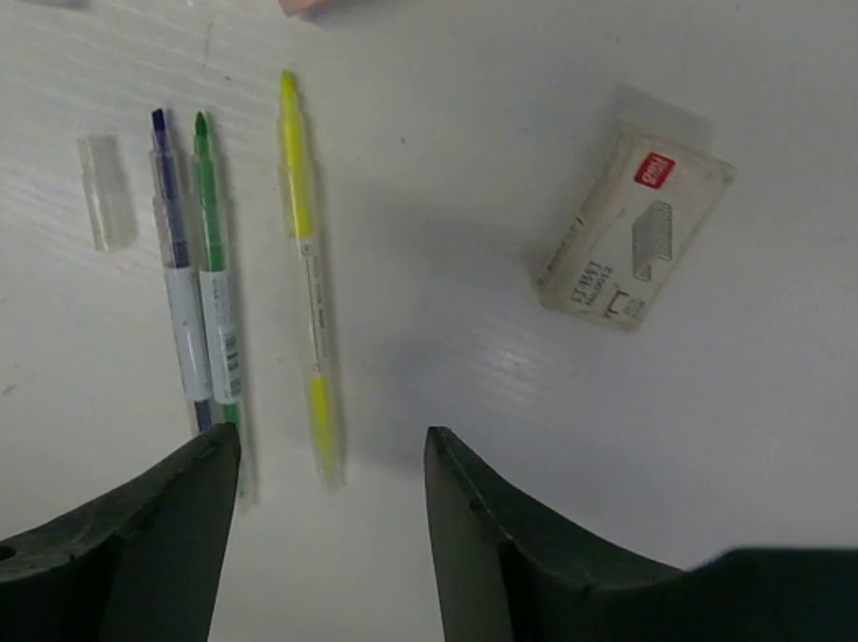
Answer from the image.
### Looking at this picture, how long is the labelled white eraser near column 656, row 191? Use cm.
The true length of the labelled white eraser near column 656, row 191, not its pixel size, is 5.2 centimetres.

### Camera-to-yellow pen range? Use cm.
The yellow pen has a depth from the camera of 18.7 centimetres.

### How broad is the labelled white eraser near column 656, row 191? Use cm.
The width across the labelled white eraser near column 656, row 191 works out to 3.1 centimetres.

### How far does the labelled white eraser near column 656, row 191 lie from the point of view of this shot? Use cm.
The estimated depth of the labelled white eraser near column 656, row 191 from the camera is 17.3 centimetres.

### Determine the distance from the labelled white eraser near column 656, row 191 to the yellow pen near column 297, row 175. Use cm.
The distance separating the labelled white eraser near column 656, row 191 and the yellow pen near column 297, row 175 is roughly 9.9 centimetres.

